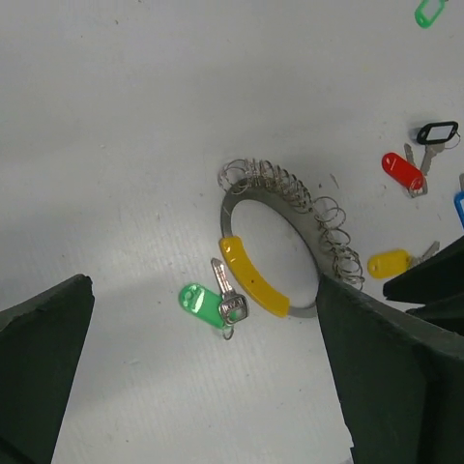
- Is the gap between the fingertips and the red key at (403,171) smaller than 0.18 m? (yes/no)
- No
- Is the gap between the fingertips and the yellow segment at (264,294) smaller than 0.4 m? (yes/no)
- Yes
